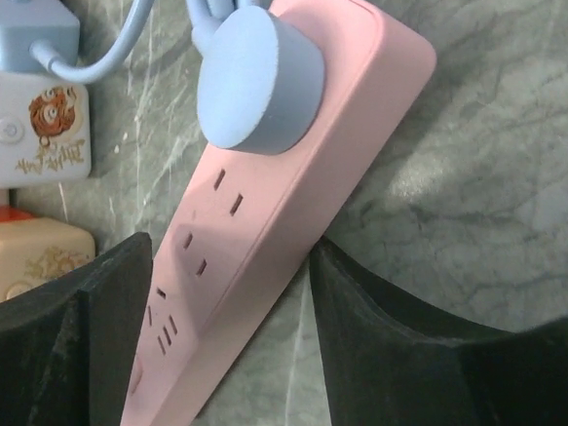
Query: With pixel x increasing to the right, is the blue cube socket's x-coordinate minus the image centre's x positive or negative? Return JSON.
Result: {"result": "negative"}
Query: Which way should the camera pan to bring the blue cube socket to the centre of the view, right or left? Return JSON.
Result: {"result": "left"}
